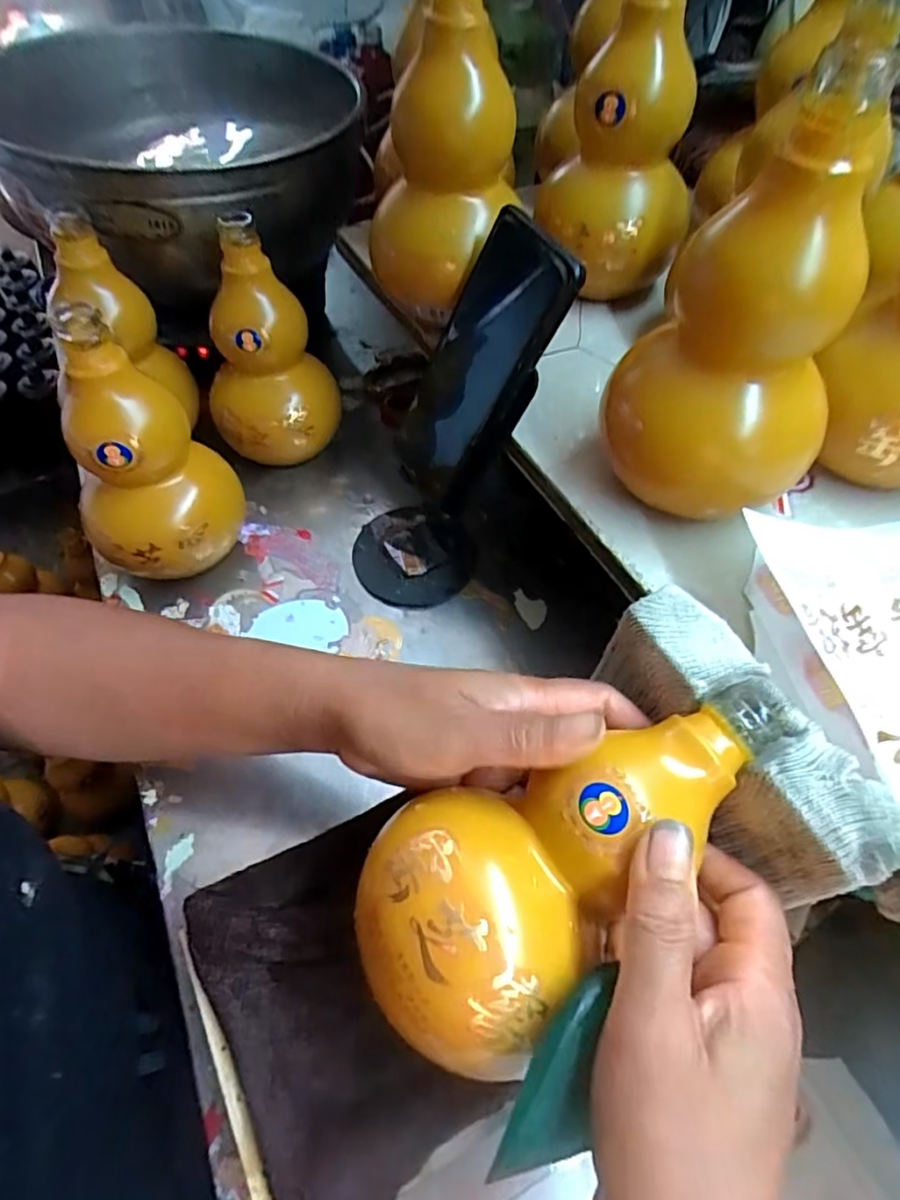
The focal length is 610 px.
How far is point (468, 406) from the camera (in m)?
0.338
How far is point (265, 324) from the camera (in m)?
0.417
